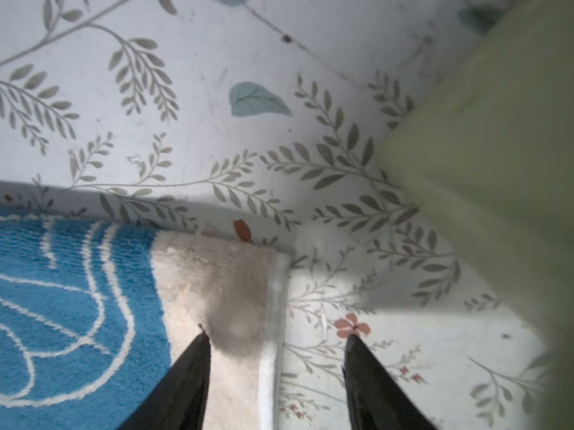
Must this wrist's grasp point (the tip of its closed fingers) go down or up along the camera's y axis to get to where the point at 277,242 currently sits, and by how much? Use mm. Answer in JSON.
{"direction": "up", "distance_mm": 37}

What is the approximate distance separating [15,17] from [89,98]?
37 mm

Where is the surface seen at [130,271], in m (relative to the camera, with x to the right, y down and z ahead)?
(-0.066, 0.022, 0.099)

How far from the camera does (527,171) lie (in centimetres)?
8.1

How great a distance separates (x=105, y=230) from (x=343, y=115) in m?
0.106

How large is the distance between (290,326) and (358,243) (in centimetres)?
5.0

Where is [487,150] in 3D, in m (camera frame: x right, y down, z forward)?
(0.065, -0.020, 0.081)

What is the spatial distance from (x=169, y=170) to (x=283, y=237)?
54mm

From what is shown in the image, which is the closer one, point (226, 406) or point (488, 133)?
point (488, 133)

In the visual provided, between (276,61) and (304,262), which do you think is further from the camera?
(304,262)

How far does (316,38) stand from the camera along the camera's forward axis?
79mm

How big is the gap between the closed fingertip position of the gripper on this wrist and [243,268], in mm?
31

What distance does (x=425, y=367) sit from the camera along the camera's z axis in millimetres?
113

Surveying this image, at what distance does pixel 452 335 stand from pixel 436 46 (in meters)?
0.104

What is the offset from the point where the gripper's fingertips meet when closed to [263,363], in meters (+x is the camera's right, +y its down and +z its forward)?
(-0.006, 0.013, 0.013)

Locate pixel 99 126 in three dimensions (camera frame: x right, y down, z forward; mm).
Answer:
(-77, -34, 95)

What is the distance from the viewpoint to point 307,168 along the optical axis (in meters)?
0.092

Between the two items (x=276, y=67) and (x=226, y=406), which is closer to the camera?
(x=276, y=67)

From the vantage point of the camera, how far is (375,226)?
0.314 ft

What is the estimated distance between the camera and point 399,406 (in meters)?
0.063

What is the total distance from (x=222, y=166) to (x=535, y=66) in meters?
0.103

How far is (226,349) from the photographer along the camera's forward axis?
107 mm

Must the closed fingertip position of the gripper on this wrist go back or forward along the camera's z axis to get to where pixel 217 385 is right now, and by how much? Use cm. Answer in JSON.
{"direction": "forward", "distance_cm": 2.0}

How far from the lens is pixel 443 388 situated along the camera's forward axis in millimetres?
115

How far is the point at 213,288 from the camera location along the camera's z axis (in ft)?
0.327
